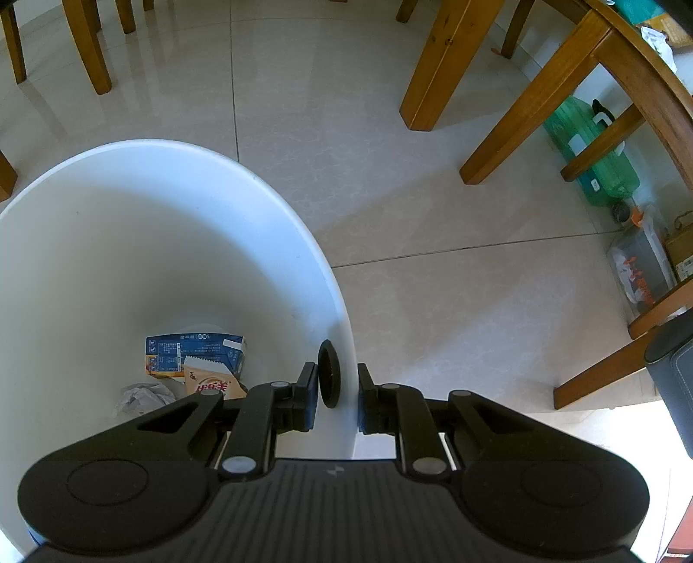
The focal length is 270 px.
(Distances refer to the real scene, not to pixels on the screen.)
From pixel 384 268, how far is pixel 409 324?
0.092m

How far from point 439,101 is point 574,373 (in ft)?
2.126

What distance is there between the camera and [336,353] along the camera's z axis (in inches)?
4.87

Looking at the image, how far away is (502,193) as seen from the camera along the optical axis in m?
0.530

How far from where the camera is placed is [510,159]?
0.581 meters

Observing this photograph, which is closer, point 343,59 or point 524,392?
point 524,392

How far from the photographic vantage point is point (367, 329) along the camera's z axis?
0.393m

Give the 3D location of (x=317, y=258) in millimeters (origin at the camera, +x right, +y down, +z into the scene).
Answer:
(-11, -15, 124)

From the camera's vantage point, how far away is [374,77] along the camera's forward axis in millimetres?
568

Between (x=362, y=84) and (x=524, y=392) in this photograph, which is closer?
(x=524, y=392)

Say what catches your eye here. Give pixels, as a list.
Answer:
- blue carton (195, 351)
- snack packet (210, 383)
- white bin (130, 243)

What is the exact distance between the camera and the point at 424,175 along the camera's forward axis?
1.633 feet

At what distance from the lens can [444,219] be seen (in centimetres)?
47.4

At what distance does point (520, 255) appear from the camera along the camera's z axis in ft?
1.596

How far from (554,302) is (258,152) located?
656mm

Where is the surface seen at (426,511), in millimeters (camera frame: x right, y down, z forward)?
(16, 41, 40)

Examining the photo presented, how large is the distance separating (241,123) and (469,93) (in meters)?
0.694
